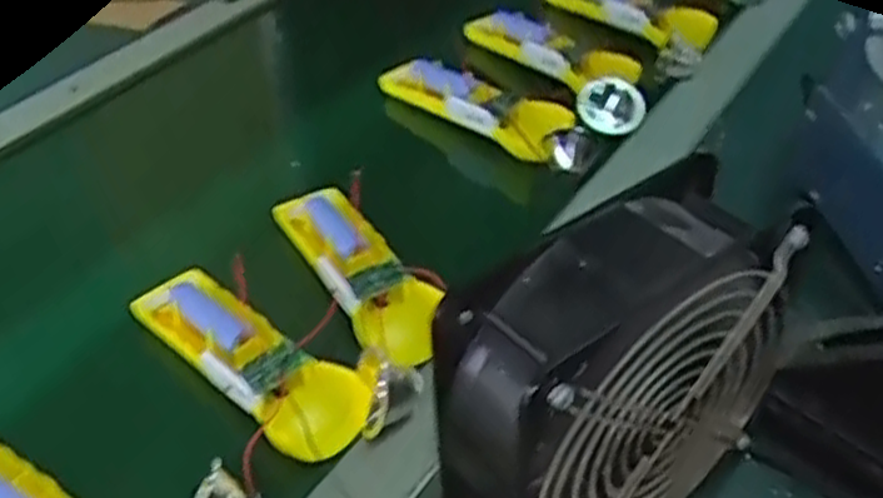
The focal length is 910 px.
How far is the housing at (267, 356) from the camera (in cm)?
46.6
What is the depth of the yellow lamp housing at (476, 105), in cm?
60.6
